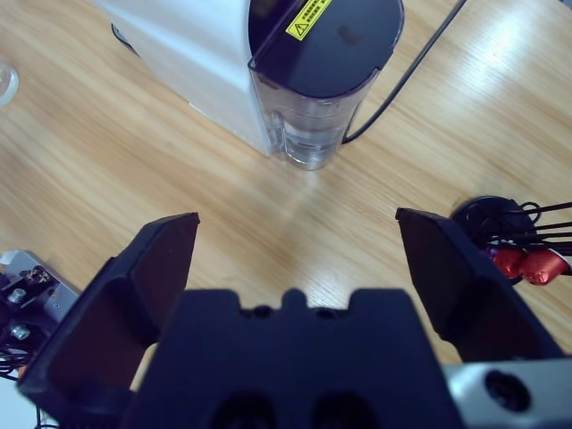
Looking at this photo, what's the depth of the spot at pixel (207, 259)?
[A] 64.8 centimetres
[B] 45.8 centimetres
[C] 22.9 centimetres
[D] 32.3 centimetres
D
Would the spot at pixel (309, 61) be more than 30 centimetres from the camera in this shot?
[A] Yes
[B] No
B
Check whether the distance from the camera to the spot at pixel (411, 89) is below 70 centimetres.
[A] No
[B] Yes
B
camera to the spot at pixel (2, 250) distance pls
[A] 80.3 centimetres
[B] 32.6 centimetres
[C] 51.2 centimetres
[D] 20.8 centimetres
B
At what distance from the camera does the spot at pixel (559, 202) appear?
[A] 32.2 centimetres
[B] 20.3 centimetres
A
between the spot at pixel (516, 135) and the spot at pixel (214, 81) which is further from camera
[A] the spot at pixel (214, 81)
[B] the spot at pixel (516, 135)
B
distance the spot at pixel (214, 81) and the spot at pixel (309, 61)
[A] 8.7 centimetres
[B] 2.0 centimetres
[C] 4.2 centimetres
A
